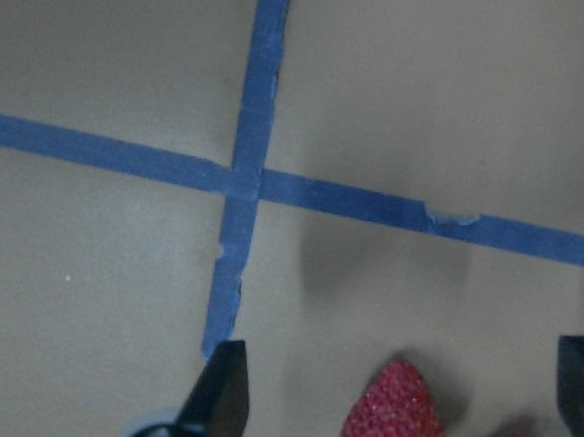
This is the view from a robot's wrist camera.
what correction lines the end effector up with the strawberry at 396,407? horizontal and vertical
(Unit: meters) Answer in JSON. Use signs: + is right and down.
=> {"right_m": -0.001, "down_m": 0.015}
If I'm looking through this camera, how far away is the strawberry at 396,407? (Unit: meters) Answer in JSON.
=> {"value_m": 0.159}
